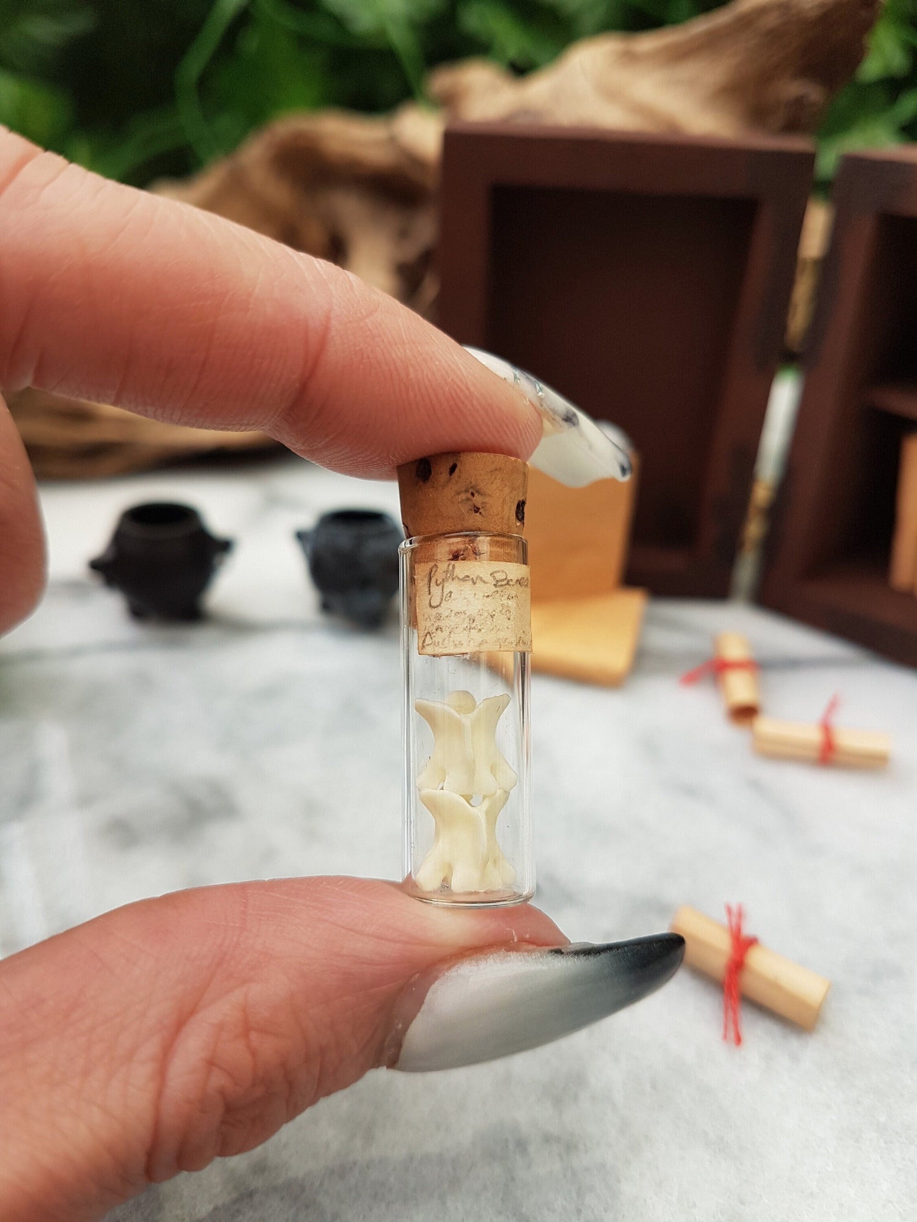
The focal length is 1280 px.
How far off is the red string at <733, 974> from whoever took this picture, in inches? It's about 4.8 inches away.
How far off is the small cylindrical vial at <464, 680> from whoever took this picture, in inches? It's about 4.7 inches away.
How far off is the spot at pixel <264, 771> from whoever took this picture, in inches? It's about 6.0 inches away.
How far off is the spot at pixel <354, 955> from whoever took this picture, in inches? It's about 4.2 inches away.
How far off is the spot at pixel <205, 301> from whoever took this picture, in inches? It's about 4.3 inches away.
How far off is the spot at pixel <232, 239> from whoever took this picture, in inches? It's about 4.3 inches away.
